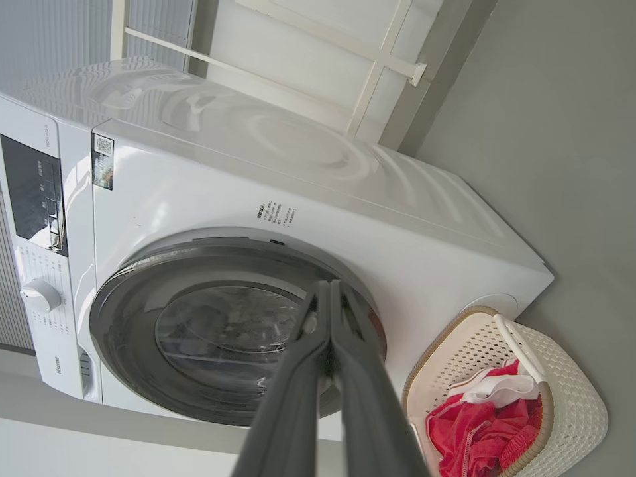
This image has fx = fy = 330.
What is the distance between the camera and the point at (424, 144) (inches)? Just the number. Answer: 48.1
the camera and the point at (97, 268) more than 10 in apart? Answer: yes
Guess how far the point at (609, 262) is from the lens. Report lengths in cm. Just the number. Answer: 47.8
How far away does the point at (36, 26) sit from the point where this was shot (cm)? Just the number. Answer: 103.4
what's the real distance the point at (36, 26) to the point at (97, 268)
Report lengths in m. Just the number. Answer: 1.079
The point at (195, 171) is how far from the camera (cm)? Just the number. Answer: 41.5
